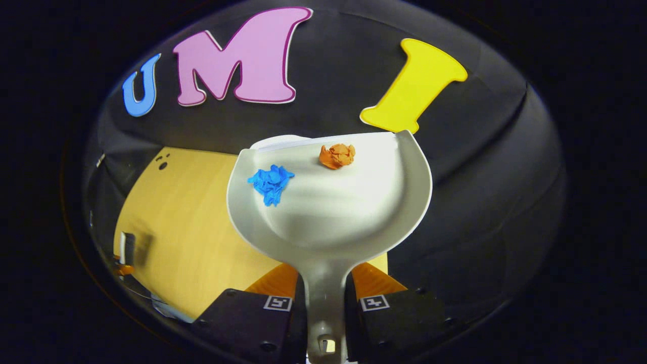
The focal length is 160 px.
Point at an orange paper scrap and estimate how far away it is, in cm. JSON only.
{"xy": [329, 160], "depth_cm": 15.6}
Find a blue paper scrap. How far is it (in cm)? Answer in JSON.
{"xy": [270, 180], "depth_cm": 16.0}
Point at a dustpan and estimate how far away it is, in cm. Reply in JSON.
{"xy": [351, 209], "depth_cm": 14.5}
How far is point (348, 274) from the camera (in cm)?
9.8
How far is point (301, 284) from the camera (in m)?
0.09
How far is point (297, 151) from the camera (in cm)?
16.5
